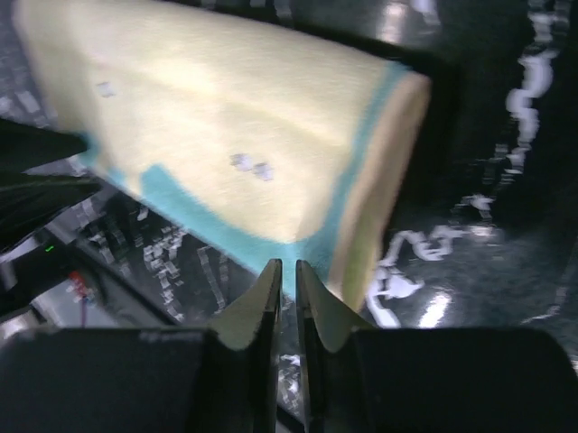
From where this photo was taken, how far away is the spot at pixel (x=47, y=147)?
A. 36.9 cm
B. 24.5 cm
B
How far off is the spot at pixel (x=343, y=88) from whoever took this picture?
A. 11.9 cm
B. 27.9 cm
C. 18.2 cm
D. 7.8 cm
A
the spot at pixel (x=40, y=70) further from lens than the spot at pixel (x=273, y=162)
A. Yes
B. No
A
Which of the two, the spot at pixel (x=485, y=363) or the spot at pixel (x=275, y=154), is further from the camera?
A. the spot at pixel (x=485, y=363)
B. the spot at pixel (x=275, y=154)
B
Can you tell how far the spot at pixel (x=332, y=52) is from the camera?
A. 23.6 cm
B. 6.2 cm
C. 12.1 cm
C
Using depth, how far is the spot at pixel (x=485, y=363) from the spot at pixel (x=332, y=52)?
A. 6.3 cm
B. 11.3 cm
B
